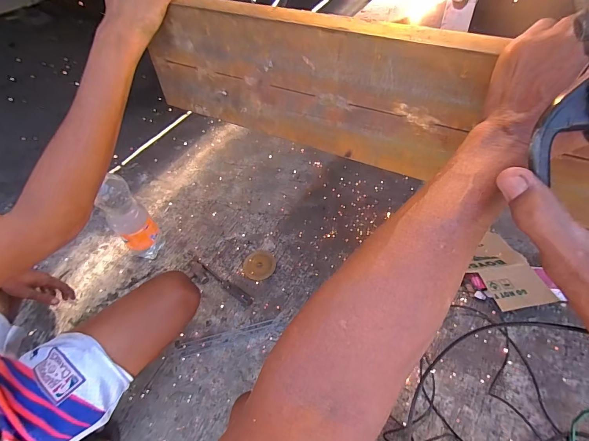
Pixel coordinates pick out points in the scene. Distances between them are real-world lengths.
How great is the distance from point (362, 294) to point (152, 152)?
1301mm

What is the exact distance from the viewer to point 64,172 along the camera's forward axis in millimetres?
373

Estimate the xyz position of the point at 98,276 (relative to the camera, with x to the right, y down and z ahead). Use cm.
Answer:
(-60.0, 17.0, 95.8)

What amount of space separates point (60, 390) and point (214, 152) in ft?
3.12

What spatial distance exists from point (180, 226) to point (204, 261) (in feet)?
0.55

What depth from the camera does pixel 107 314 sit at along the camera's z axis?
0.56 m

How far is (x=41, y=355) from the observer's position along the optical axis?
533 mm

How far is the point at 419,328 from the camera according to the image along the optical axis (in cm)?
20.1

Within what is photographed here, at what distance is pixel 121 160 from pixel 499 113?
4.149 feet

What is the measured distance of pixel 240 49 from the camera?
0.37 meters

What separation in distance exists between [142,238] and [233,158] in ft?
1.64

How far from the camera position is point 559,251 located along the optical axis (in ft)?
0.58

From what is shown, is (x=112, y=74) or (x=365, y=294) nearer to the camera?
(x=365, y=294)

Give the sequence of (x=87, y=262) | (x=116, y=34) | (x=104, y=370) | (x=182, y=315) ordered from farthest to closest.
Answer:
1. (x=87, y=262)
2. (x=182, y=315)
3. (x=104, y=370)
4. (x=116, y=34)

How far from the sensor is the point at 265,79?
0.39 m

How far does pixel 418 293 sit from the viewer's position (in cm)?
20.2

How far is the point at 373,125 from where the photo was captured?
0.37 meters

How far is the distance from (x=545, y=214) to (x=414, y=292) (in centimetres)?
8.6

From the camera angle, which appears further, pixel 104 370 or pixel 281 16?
pixel 104 370

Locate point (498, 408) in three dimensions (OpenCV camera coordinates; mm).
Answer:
(458, 422, 702)

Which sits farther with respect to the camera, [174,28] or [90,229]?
[90,229]

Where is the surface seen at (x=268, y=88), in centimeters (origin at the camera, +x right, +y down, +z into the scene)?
(-3.3, -16.7, 39.8)

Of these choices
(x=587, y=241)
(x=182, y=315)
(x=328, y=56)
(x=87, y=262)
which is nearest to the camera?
(x=587, y=241)
